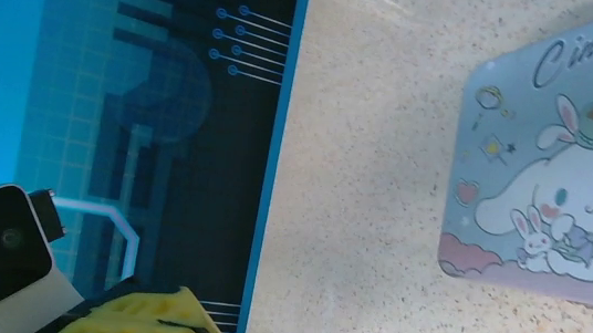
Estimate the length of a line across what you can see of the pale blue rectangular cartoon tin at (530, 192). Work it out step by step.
True size ≈ 12.6 cm
Edges: (530, 47), (530, 288)
Size in the image = 288 - 47 = 241 px
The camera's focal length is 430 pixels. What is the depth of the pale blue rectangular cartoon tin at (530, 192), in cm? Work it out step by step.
Depth = focal length × true size / size in the image = 430 × 12.6 / 241 = 22.5 cm
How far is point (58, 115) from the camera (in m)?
0.69
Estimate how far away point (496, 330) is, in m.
0.30
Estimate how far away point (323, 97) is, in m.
0.62
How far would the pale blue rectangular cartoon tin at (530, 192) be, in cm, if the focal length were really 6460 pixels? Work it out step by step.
Depth = focal length × true size / size in the image = 6460 × 12.6 / 241 = 337.7 cm
